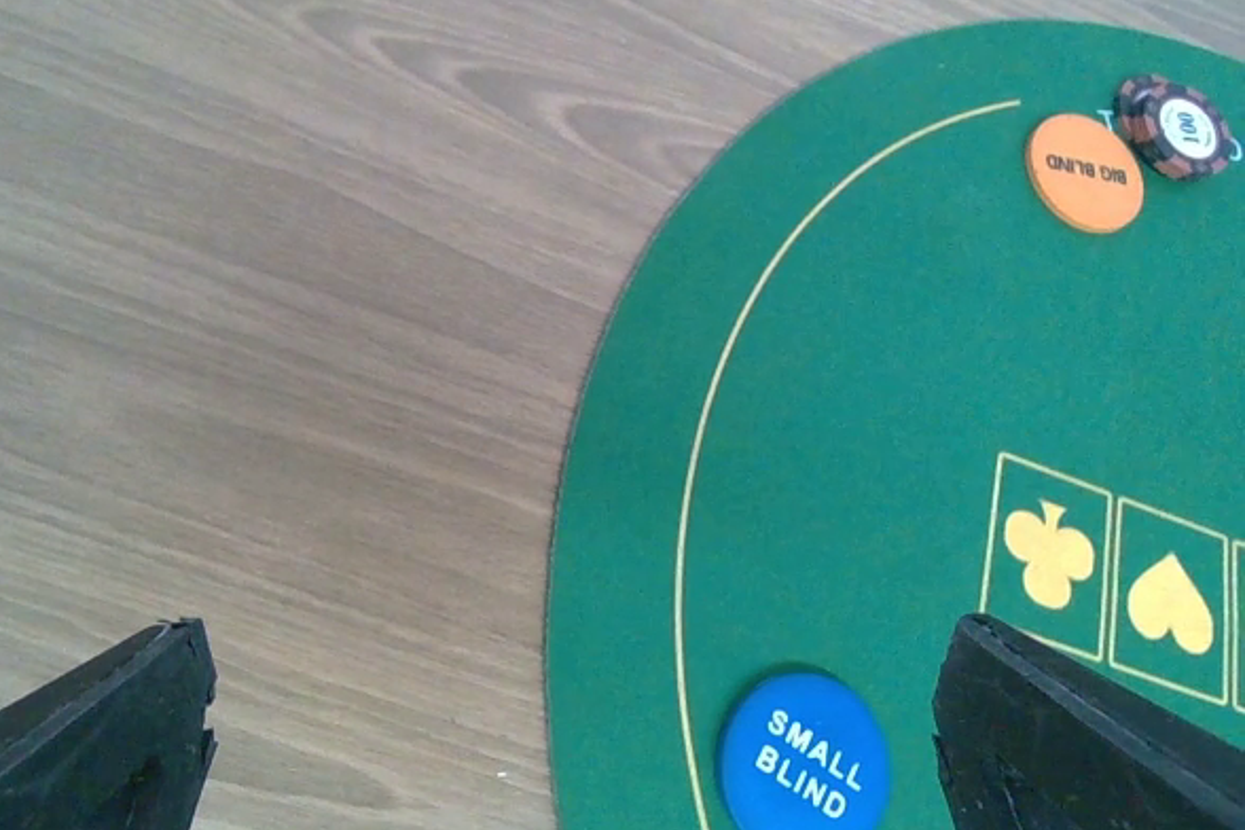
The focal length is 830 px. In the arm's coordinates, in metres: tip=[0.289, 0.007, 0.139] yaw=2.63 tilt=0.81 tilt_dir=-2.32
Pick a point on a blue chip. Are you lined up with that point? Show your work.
Blue chip: pixel (805, 776)
Spot straight below the gripper: (454, 671)
Error right in the picture ≈ 0.092 m
Error up in the picture ≈ -0.027 m
Picture right, in the arm's axes = (cos(yaw), sin(yaw)) = (cos(2.63), sin(2.63)) = (-0.872, 0.490)
Picture up, in the arm's axes = (-sin(yaw), cos(yaw)) = (-0.490, -0.872)
Move = error right × picture right + error up × picture up = 0.092 × (-0.872, 0.490) + (-0.027) × (-0.490, -0.872) = (-0.067, 0.069) m
Goal = tip + move = (0.289, 0.007) + (-0.067, 0.069) = (0.222, 0.076) m
Distance to move = √((-0.067)² + 0.069²) = 0.096 m
Lined up (within 0.02 m)? 0.096 ≥ 0.02, so no
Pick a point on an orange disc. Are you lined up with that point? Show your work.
Orange disc: pixel (1083, 168)
Spot straight below the gripper: (454, 671)
Error right in the picture ≈ 0.228 m
Error up in the picture ≈ 0.175 m
Picture right, in the arm's axes = (cos(yaw), sin(yaw)) = (cos(2.63), sin(2.63)) = (-0.872, 0.490)
Picture up, in the arm's axes = (-sin(yaw), cos(yaw)) = (-0.490, -0.872)
Move = error right × picture right + error up × picture up = 0.228 × (-0.872, 0.490) + 0.175 × (-0.490, -0.872) = (-0.285, -0.041) m
Goal = tip + move = (0.289, 0.007) + (-0.285, -0.041) = (0.004, -0.034) m
Distance to move = √((-0.285)² + (-0.041)²) = 0.288 m
Lined up (within 0.02 m)? 0.288 ≥ 0.02, so no
